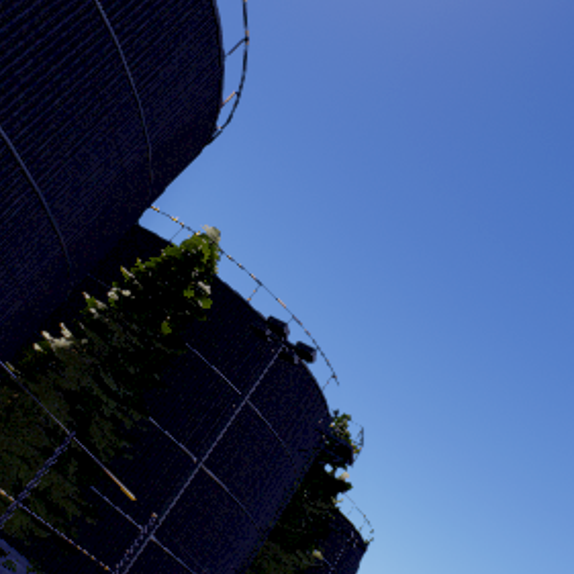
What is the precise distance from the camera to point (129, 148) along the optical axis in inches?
575

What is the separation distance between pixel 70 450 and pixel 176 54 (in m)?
10.9

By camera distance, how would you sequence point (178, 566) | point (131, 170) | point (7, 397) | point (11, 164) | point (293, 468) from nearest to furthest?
1. point (11, 164)
2. point (131, 170)
3. point (7, 397)
4. point (178, 566)
5. point (293, 468)

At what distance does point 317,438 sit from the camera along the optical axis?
3233cm

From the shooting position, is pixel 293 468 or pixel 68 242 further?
pixel 293 468

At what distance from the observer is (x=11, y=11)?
10784 mm

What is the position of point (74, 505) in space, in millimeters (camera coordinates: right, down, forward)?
(-6835, 6888, 20908)

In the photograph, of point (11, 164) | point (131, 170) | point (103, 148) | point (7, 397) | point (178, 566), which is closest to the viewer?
point (11, 164)

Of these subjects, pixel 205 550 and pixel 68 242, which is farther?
pixel 205 550

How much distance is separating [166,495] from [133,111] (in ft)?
52.0

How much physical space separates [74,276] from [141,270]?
3.36 metres

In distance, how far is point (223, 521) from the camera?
26.8 meters

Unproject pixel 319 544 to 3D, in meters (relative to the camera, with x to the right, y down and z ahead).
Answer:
(1.94, 16.79, 44.68)

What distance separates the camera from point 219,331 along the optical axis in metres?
26.6

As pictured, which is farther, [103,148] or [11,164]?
[103,148]

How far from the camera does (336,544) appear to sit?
45.7m

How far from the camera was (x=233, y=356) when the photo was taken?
2676 centimetres

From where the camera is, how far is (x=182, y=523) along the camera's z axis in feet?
82.9

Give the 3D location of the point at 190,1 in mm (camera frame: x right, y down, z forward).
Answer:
(-2190, -6439, 14121)

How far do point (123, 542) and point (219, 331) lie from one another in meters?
8.44

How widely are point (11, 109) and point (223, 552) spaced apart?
70.1 ft

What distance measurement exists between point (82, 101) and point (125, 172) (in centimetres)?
261

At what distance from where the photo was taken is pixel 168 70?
14426 mm
